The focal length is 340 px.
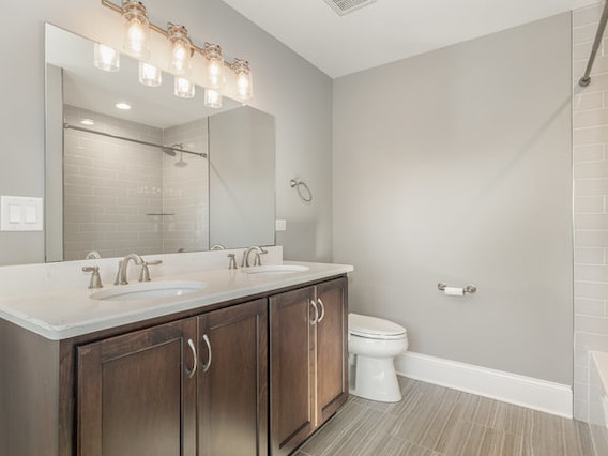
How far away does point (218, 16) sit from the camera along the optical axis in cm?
201

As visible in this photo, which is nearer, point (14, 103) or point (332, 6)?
point (14, 103)

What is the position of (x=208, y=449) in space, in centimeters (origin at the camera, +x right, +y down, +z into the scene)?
(-34, 79, 119)

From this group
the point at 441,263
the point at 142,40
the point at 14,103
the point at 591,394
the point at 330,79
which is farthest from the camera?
the point at 330,79

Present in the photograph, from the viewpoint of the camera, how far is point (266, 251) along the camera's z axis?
2.30m

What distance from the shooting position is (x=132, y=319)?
0.97 m

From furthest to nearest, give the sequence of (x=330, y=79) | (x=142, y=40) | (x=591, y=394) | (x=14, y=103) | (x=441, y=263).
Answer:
1. (x=330, y=79)
2. (x=441, y=263)
3. (x=591, y=394)
4. (x=142, y=40)
5. (x=14, y=103)

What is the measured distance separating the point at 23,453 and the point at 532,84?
123 inches

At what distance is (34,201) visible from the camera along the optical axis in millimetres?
1254

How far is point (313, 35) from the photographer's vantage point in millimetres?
2438

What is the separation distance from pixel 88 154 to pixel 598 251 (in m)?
2.81

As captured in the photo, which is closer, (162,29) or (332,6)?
(162,29)

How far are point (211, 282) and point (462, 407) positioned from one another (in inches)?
73.7

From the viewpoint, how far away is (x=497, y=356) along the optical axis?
2.40 metres

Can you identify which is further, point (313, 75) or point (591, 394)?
point (313, 75)

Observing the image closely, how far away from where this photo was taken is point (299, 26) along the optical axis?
7.61ft

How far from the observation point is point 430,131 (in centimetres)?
264

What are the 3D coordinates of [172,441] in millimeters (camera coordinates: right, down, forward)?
(-425, 691, 1077)

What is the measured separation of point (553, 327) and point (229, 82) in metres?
2.57

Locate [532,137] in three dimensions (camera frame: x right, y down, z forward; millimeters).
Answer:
(1503, -596, 2289)

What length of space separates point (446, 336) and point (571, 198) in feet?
4.04

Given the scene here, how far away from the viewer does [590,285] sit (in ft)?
6.96

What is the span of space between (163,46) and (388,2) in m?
1.36
